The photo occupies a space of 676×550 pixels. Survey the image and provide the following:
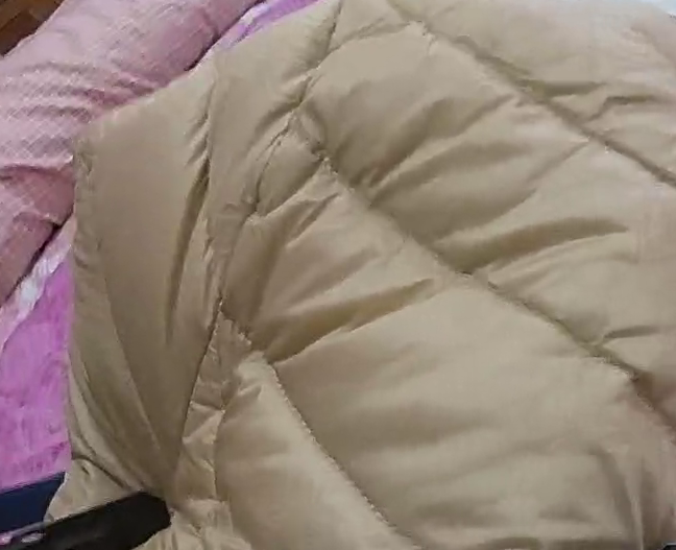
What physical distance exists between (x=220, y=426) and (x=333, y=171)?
64 mm

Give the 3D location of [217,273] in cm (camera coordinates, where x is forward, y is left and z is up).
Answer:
(14.8, 2.8, 0.1)

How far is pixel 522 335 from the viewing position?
113mm

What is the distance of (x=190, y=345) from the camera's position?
0.151 metres

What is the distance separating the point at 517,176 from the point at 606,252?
0.024 metres

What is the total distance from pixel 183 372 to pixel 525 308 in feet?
0.278

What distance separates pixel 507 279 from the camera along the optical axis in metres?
0.119

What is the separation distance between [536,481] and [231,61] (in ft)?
0.423

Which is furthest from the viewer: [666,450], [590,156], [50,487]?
[50,487]

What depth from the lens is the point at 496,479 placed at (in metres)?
0.101

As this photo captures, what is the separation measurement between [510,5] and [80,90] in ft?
2.528

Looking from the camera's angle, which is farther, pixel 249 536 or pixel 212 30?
pixel 212 30

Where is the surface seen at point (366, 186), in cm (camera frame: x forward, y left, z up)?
(13.7, -0.6, 1.9)

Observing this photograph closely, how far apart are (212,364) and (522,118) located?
90 millimetres

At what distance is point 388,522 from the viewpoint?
108mm

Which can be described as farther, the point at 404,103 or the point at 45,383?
the point at 45,383

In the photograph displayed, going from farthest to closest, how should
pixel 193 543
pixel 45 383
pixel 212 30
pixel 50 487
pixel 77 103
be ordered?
pixel 212 30 → pixel 77 103 → pixel 45 383 → pixel 50 487 → pixel 193 543

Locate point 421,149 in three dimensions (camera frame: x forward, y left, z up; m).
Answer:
(0.132, -0.017, 0.027)

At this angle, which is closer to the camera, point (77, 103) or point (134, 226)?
point (134, 226)

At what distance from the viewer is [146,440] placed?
0.170 metres

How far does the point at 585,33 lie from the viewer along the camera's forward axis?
0.134 meters

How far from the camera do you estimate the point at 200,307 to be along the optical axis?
150 millimetres

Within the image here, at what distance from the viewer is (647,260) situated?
0.365ft
